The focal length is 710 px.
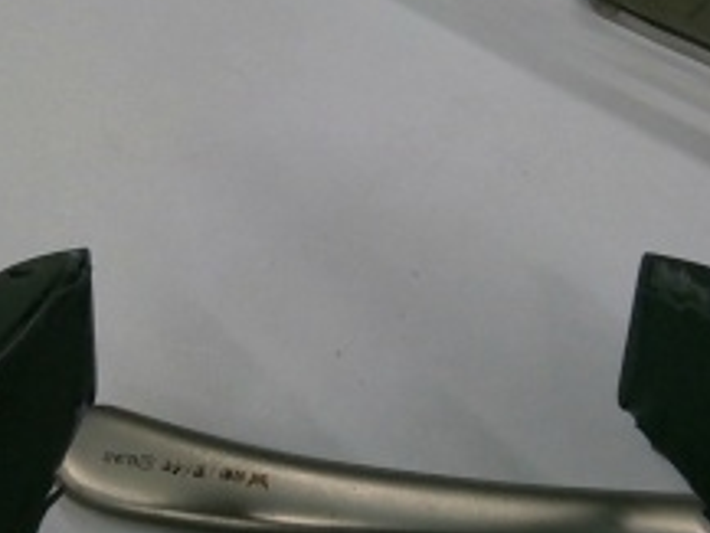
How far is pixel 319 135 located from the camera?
0.170 metres

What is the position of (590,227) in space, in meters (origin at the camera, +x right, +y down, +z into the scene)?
(0.048, -0.008, 0.152)

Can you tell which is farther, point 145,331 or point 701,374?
point 145,331

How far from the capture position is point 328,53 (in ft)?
0.611

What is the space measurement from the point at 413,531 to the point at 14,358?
70 millimetres

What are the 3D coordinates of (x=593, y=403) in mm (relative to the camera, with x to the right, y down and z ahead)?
(42, 24, 130)

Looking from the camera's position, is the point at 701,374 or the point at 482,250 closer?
the point at 701,374

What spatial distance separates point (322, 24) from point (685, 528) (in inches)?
5.72

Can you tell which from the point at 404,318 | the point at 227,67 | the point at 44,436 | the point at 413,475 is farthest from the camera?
the point at 227,67

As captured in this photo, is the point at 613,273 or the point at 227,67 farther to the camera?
the point at 227,67

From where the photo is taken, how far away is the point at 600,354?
13.6cm

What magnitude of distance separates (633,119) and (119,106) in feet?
0.411

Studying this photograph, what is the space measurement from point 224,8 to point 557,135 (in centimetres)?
10.0

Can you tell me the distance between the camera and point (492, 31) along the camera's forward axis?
0.623ft

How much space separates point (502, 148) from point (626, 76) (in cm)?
4.0

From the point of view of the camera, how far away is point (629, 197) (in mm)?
157

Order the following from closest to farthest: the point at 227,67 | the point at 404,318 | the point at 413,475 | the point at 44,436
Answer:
the point at 44,436 → the point at 413,475 → the point at 404,318 → the point at 227,67

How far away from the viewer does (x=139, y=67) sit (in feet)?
0.609

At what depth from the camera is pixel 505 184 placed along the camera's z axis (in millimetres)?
159

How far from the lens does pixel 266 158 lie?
165 mm

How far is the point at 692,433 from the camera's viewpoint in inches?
3.43

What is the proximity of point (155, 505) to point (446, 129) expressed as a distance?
10.5cm

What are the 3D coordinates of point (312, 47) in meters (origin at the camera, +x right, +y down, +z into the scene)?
(-0.012, -0.059, 0.188)
